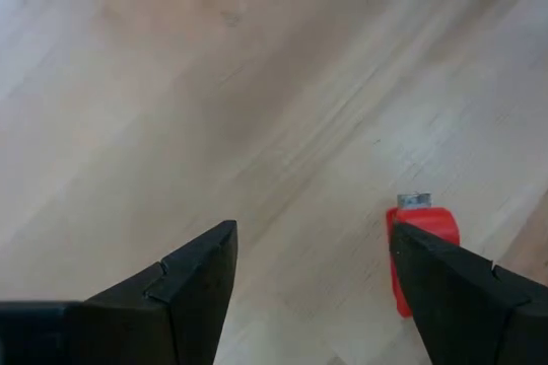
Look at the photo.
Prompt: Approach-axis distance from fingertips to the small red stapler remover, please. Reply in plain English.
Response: Around 0.4 inches forward.

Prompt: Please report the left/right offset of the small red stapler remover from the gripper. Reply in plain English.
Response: Around 1.4 inches to the right.

